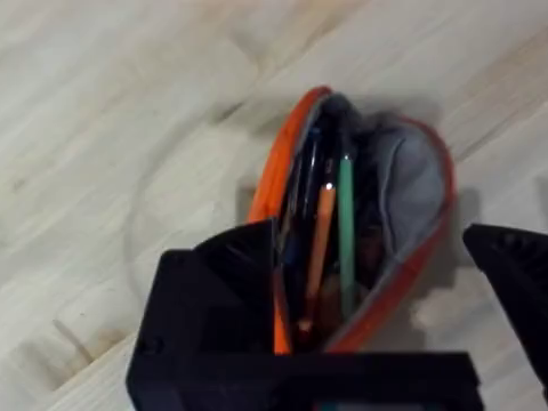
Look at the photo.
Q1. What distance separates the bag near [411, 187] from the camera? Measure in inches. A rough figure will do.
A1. 10 inches

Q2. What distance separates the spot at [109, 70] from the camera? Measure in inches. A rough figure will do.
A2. 13 inches

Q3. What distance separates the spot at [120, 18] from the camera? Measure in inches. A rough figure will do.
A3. 12 inches

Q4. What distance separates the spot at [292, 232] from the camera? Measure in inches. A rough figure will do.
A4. 11 inches

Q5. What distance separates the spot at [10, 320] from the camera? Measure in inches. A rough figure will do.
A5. 13 inches

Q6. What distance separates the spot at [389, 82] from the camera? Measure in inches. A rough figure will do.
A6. 12 inches

